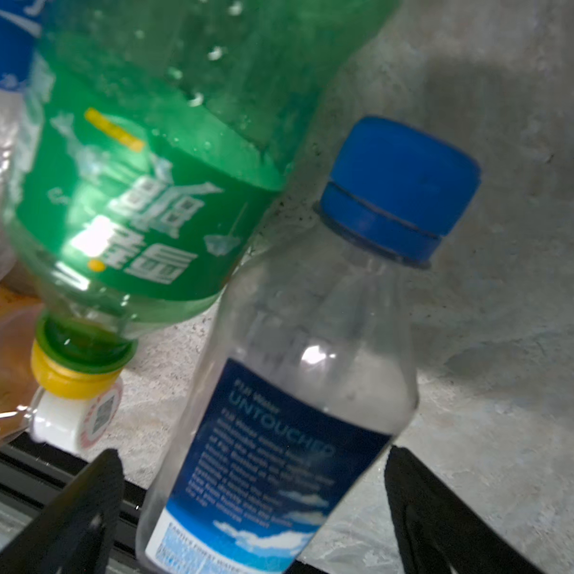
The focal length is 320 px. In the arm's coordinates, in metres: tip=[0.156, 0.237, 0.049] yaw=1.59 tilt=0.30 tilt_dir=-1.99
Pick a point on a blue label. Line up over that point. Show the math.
Blue label: pixel (276, 459)
Where the gripper would land: (248, 467)
Error right in the image ≈ 0.010 m
Error up in the image ≈ 0.017 m
Image right, in the arm's axes = (cos(yaw), sin(yaw)) = (cos(1.59), sin(1.59)) = (-0.019, 1.000)
Image up, in the arm's axes = (-sin(yaw), cos(yaw)) = (-1.000, -0.019)
Move = error right × image right + error up × image up = 0.010 × (-0.019, 1.000) + 0.017 × (-1.000, -0.019) = (-0.017, 0.010) m
Goal = tip + move = (0.156, 0.237) + (-0.017, 0.010) = (0.139, 0.247) m
Distance to move = √((-0.017)² + 0.010²) = 0.01972 m
Already lined up (within 0.02 m)? 0.01972 < 0.02, so yes
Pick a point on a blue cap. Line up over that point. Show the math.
Blue cap: pixel (404, 182)
Where the gripper would land: (248, 467)
Error right in the image ≈ 0.031 m
Error up in the image ≈ 0.074 m
Image right, in the arm's axes = (cos(yaw), sin(yaw)) = (cos(1.59), sin(1.59)) = (-0.019, 1.000)
Image up, in the arm's axes = (-sin(yaw), cos(yaw)) = (-1.000, -0.019)
Move = error right × image right + error up × image up = 0.031 × (-0.019, 1.000) + 0.074 × (-1.000, -0.019) = (-0.075, 0.030) m
Goal = tip + move = (0.156, 0.237) + (-0.075, 0.030) = (0.081, 0.267) m
Distance to move = √((-0.075)² + 0.030²) = 0.081 m
Already lined up (within 0.02 m)? 0.081 ≥ 0.02, so no
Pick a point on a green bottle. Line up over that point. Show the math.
Green bottle: pixel (174, 90)
Where the gripper would land: (248, 467)
Error right in the image ≈ -0.008 m
Error up in the image ≈ 0.089 m
Image right, in the arm's axes = (cos(yaw), sin(yaw)) = (cos(1.59), sin(1.59)) = (-0.019, 1.000)
Image up, in the arm's axes = (-sin(yaw), cos(yaw)) = (-1.000, -0.019)
Move = error right × image right + error up × image up = -0.008 × (-0.019, 1.000) + 0.089 × (-1.000, -0.019) = (-0.089, -0.010) m
Goal = tip + move = (0.156, 0.237) + (-0.089, -0.010) = (0.067, 0.227) m
Distance to move = √((-0.089)² + (-0.010)²) = 0.090 m
Already lined up (within 0.02 m)? 0.090 ≥ 0.02, so no
